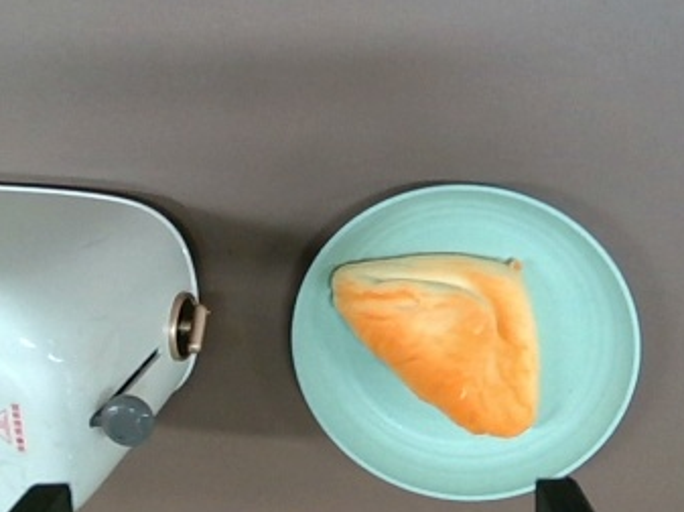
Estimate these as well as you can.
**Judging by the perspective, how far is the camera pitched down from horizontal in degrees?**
69

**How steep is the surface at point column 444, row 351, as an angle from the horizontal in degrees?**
2

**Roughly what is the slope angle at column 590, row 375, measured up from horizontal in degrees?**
15

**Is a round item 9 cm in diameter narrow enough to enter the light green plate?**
Yes

